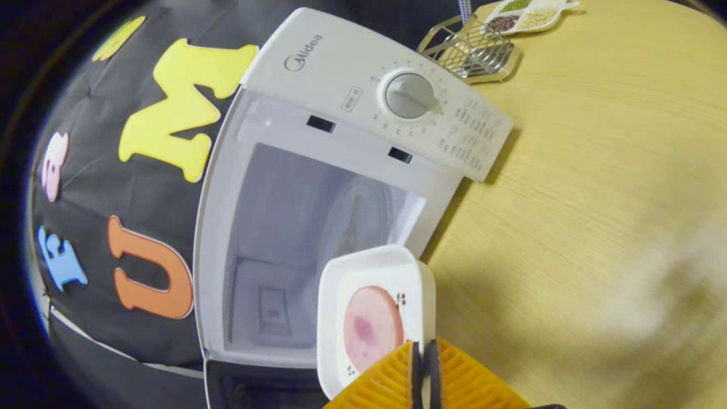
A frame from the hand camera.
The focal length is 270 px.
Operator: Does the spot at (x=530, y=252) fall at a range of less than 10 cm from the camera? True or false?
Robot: False
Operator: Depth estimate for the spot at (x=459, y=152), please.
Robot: Approximately 22 cm
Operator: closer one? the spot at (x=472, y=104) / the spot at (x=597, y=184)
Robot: The spot at (x=597, y=184)
